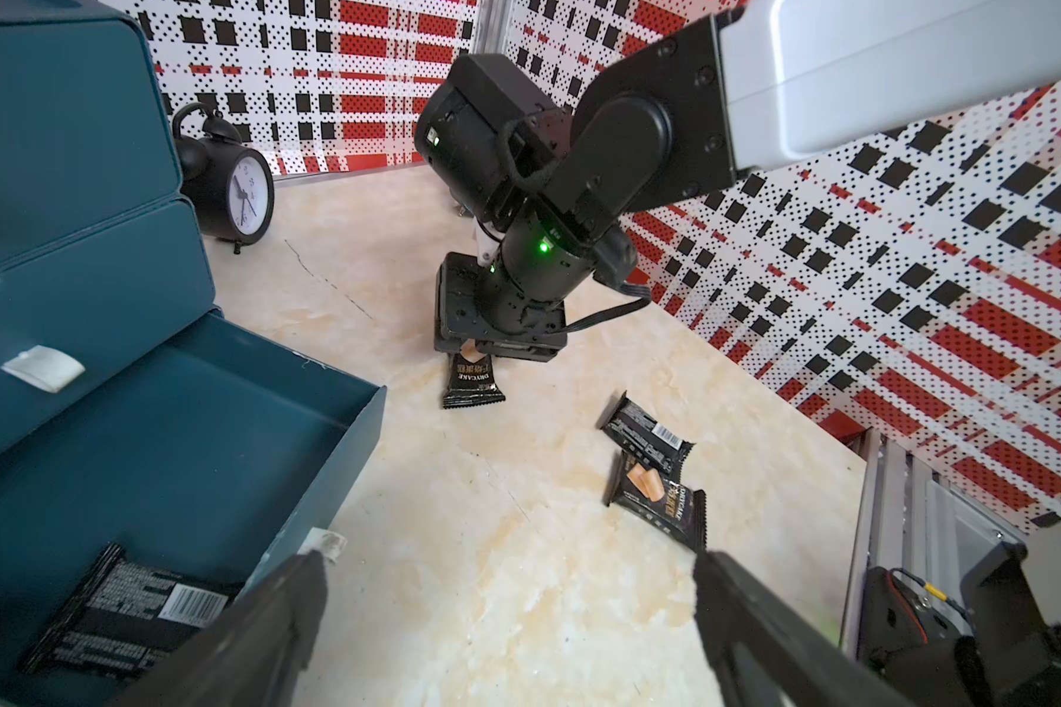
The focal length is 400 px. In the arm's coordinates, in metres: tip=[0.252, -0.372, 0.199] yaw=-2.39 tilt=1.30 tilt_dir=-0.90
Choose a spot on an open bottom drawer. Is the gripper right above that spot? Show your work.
Open bottom drawer: at (178, 414)
Going straight down, the gripper lands at: (419, 703)
Gap right in the image ~ -0.193 m
Gap up in the image ~ 0.142 m
Image right, in the arm's axes = (cos(yaw), sin(yaw)) = (cos(-2.39), sin(-2.39)) = (-0.731, -0.683)
Image up, in the arm's axes = (-sin(yaw), cos(yaw)) = (0.683, -0.731)
Move = gap right * image right + gap up * image up = -0.193 * (-0.731, -0.683) + 0.142 * (0.683, -0.731) = (0.238, 0.028) m
New position = tip + move = (0.252, -0.372) + (0.238, 0.028) = (0.490, -0.344) m
Length of the move = sqrt(0.238**2 + 0.028**2) = 0.240 m
Lined up (within 0.02 m)? 0.240 >= 0.02, so no
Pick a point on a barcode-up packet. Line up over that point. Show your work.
Barcode-up packet: at (128, 618)
Going straight down, the gripper lands at: (419, 703)
Gap right in the image ~ -0.151 m
Gap up in the image ~ 0.025 m
Image right, in the arm's axes = (cos(yaw), sin(yaw)) = (cos(-2.39), sin(-2.39)) = (-0.731, -0.683)
Image up, in the arm's axes = (-sin(yaw), cos(yaw)) = (0.683, -0.731)
Move = gap right * image right + gap up * image up = -0.151 * (-0.731, -0.683) + 0.025 * (0.683, -0.731) = (0.127, 0.085) m
New position = tip + move = (0.252, -0.372) + (0.127, 0.085) = (0.379, -0.287) m
Length of the move = sqrt(0.127**2 + 0.085**2) = 0.153 m
Already lined up (within 0.02 m)? 0.153 >= 0.02, so no
